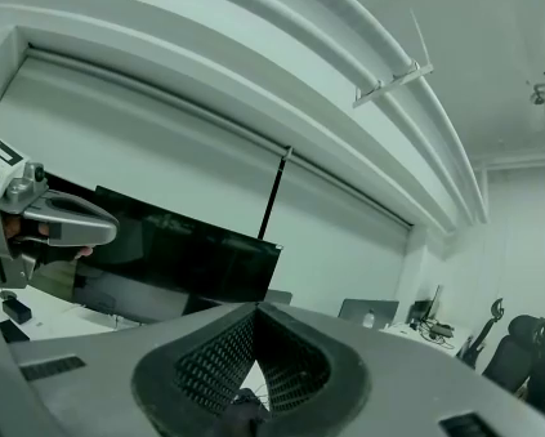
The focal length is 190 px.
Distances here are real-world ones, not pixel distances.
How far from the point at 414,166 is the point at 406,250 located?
99.0 cm

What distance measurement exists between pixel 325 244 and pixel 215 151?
961 millimetres

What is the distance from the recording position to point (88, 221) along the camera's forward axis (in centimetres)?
15.6

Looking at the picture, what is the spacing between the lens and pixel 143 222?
491 mm

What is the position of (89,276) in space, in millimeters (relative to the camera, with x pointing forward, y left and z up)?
(424, 531, -178)

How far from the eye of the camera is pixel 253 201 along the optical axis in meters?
1.121

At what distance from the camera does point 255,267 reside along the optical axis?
0.658m

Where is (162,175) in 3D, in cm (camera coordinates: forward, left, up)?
(88.5, 55.3, 21.4)

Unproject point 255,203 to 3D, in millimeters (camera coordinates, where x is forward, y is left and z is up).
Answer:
(1129, 97, 90)

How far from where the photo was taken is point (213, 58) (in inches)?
30.70

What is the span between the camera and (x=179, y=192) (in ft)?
3.050

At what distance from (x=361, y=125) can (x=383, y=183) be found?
52.7 centimetres

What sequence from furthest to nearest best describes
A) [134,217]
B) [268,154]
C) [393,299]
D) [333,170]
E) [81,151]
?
[393,299] → [333,170] → [268,154] → [81,151] → [134,217]

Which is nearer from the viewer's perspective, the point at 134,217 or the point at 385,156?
the point at 134,217

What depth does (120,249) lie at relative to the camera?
0.465 metres

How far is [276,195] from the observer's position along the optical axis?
118.6 cm

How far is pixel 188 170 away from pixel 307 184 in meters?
0.757

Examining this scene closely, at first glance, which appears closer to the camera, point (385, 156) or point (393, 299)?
point (385, 156)

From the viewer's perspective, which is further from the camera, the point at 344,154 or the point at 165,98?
the point at 344,154

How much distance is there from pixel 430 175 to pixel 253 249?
1926 millimetres

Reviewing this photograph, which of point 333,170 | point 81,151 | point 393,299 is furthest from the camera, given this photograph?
point 393,299

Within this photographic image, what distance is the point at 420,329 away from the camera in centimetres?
152.3

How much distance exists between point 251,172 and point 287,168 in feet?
0.822
